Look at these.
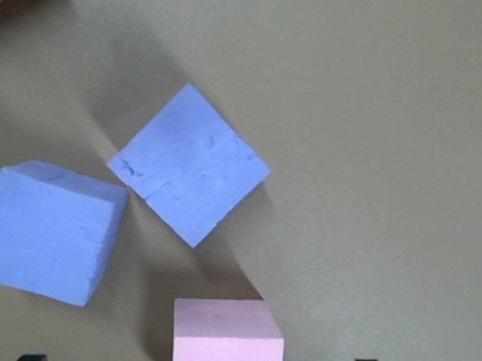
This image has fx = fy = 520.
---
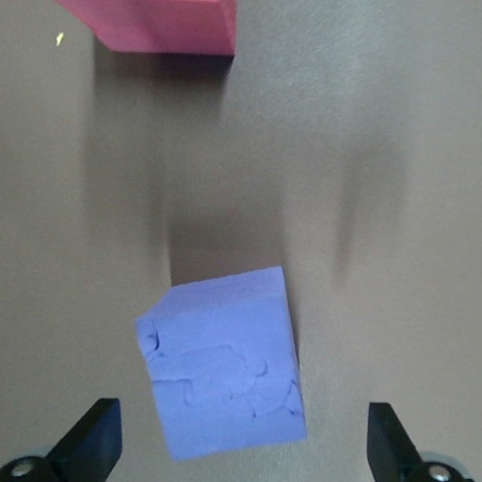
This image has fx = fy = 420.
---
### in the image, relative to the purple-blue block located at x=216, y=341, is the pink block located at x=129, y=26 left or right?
Left.

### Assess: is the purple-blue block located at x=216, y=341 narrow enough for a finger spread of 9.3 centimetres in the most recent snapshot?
Yep.

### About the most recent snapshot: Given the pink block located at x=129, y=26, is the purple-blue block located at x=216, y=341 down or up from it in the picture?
Down.

